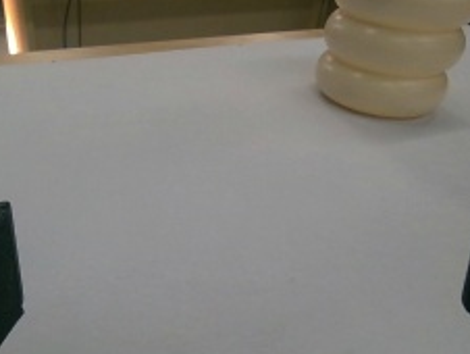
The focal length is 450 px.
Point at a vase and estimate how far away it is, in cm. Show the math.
Pixel: (408, 3)
Edge pixels: (327, 24), (462, 51)
Size in the image = √((462 - 327)² + (51 - 24)²) = 138 px
Real size ≈ 9.9 cm
Distance from the camera = focal length · real size / size in the image = 450 · 9.9 / 138 = 32.3 cm
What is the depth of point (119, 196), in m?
0.24
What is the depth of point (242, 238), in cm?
22.1
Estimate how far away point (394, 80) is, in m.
0.33
